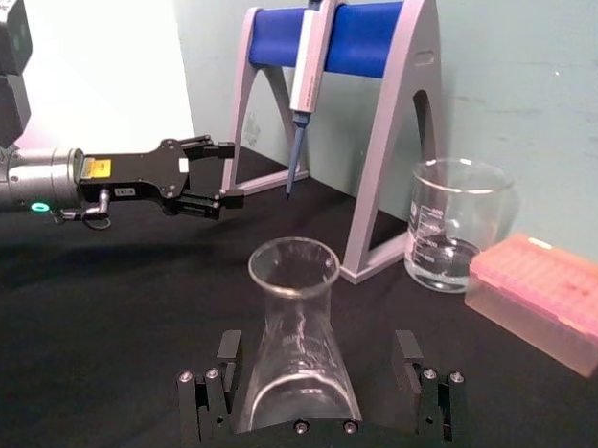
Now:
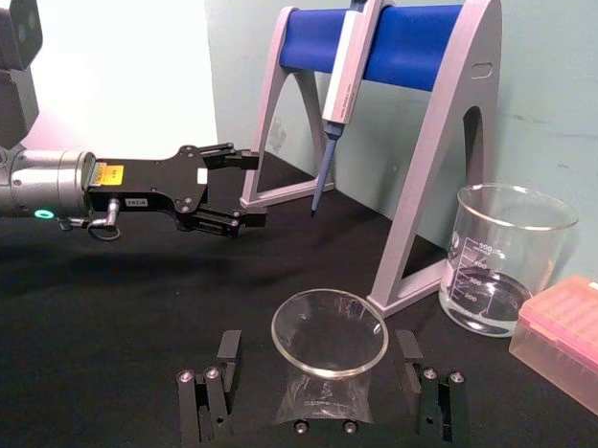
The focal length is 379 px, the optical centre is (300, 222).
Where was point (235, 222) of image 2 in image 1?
[216, 204]
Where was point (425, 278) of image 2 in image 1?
[391, 247]
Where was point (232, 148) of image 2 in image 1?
[209, 140]
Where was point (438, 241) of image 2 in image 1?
[401, 215]
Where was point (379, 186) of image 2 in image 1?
[348, 170]
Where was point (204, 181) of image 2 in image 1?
[186, 170]
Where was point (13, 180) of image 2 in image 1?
[11, 176]
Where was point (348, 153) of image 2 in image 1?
[318, 142]
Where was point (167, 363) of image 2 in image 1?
[162, 334]
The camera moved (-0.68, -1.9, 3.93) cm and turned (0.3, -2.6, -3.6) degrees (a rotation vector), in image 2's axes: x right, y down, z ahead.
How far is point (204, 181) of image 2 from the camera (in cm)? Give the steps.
Match in image 1: (186, 170)
Lens distortion: small
Without the rotation = (186, 170) rotated by (-0.3, 2.6, 3.6) degrees = (208, 166)
Disparity in y = 166 - 181 = -15 px
Pixels from centre = 166 - 222 = -56 px
Depth = (focal length * move down - pixels from centre * move ahead) / disparity = (379 * (-1.9) - (-56) * 3.93) / (-15) = (-720.1 - (-220.08)) / (-15) = -500.02 / (-15) = 33.3 cm
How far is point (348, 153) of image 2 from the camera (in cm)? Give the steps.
Match in image 1: (318, 142)
Lens distortion: small
Without the rotation = (318, 142) rotated by (-0.3, 2.6, 3.6) degrees = (340, 146)
Disparity in x = 340 - 348 = -8 px, too small to triangulate
Estimated depth: about 60.0 cm
